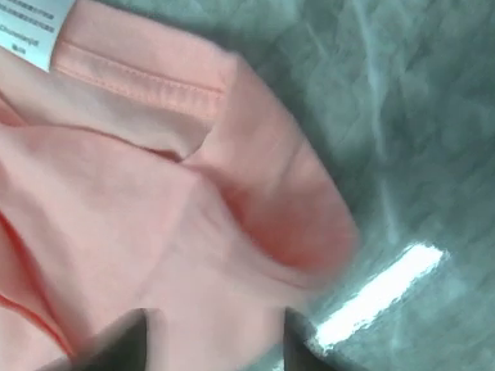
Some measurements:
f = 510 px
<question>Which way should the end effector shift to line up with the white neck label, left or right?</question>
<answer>Hmm, left.</answer>
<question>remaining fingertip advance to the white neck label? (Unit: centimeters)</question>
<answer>That'd be 10.1 cm.</answer>
